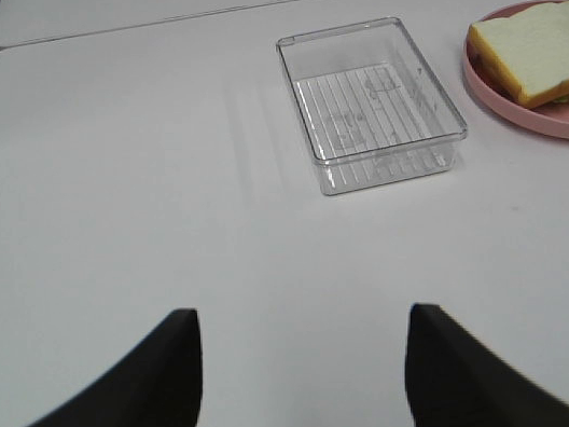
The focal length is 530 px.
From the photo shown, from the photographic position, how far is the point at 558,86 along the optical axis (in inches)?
18.93

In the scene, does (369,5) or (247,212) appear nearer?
(247,212)

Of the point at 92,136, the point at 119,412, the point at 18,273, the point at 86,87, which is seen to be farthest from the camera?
the point at 86,87

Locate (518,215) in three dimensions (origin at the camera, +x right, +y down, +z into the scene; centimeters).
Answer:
(19.6, 0.1, 44.1)

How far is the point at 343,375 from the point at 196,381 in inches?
10.58

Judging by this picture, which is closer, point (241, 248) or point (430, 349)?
point (430, 349)

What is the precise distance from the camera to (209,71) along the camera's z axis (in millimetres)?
607

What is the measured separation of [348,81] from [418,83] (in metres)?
0.09

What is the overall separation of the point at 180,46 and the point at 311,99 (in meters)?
0.19

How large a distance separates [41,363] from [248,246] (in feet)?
0.57

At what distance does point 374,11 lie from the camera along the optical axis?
2.161ft

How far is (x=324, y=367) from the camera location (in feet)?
1.22

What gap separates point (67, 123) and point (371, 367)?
40.5 centimetres

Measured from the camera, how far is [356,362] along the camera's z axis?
0.37m

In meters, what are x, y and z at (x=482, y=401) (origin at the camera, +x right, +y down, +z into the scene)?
(0.029, 0.028, 0.079)

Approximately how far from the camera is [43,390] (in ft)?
1.25

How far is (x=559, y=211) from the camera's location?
43.8 centimetres

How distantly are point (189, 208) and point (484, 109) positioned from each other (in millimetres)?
306

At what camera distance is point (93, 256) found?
1.487 feet

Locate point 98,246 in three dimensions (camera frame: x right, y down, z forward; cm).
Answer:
(-15.8, 2.8, 46.0)

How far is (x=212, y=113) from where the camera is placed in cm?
56.0

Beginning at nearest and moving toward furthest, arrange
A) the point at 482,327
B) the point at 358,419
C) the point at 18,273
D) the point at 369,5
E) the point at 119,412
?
the point at 119,412 → the point at 358,419 → the point at 482,327 → the point at 18,273 → the point at 369,5

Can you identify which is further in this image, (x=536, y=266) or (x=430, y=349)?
(x=536, y=266)
